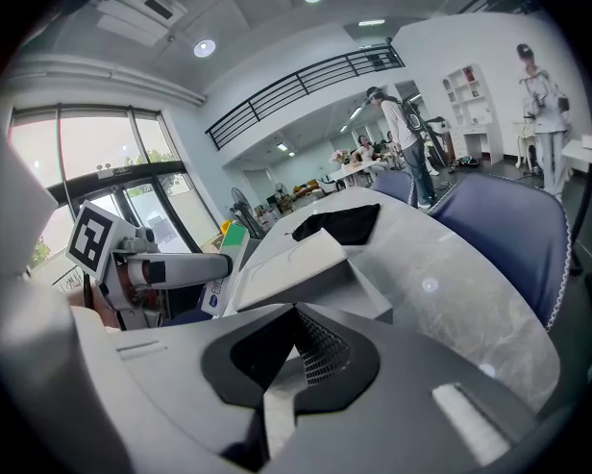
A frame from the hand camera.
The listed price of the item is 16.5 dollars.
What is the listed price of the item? 16.5 dollars
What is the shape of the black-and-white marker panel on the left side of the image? Square
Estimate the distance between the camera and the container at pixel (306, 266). 27 cm
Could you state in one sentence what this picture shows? The picture shows a wide-angle view from a gripper facing a table with a white box on it, in a large room where people are present.
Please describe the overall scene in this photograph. The photograph shows a bright indoor space with large windows on the left and a railed upper level in the background. In the foreground, a grey gripper is positioned near a marbled table holding an open box and a black item. Several people are standing or seated farther back in the room.
